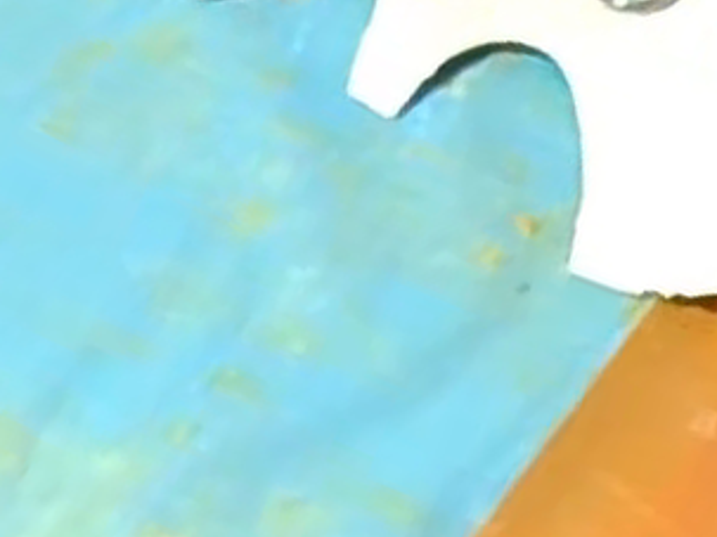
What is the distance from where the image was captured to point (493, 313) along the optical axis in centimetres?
34.2

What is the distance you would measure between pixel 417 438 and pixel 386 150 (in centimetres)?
7.6

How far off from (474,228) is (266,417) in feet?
0.200

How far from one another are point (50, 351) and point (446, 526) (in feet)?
0.306

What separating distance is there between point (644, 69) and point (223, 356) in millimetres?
110

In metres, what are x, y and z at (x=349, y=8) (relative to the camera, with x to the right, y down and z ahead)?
(-0.002, -0.061, 0.401)

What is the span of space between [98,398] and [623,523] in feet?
0.351

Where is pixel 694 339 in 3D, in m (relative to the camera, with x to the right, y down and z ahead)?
(0.065, 0.014, 0.329)

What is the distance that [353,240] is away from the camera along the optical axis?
0.359m

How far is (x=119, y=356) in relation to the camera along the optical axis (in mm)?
349

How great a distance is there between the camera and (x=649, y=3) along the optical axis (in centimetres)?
38.4

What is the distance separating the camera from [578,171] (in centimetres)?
36.0

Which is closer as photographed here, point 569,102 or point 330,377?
point 330,377

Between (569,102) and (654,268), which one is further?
(569,102)

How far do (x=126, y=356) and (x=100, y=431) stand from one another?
19 millimetres

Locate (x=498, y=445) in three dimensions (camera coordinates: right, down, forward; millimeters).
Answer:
(26, 33, 319)

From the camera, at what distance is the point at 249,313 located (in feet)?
1.151

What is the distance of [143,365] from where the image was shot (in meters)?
0.346

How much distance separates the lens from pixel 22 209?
37.9 centimetres

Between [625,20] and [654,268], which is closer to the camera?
[654,268]

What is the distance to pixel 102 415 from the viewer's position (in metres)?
0.340
